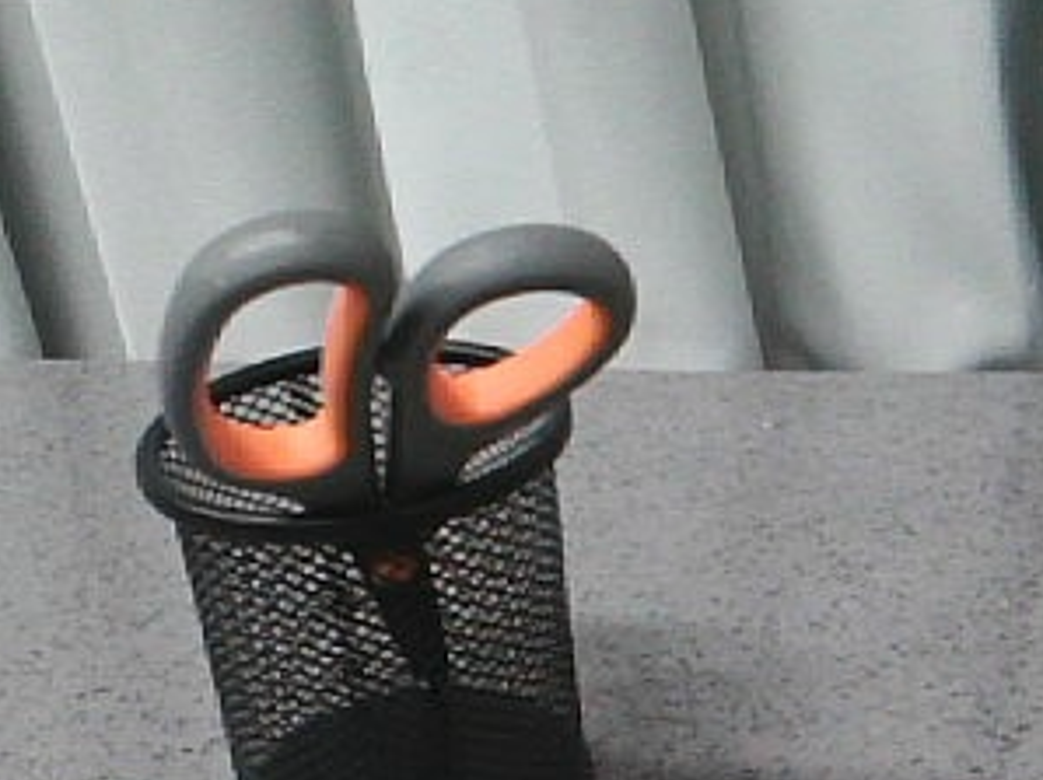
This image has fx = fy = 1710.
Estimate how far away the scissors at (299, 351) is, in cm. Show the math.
Physical span ≈ 6.3 cm
Opposite edges: (176, 287), (484, 447)
Apparent span = √((484 - 176)² + (447 - 287)²) = 347 px
Distance = focal length · physical span / apparent span = 1710 · 6.3 / 347 = 31.0 cm
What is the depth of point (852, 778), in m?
0.400
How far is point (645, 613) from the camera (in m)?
0.469
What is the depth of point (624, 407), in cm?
58.5
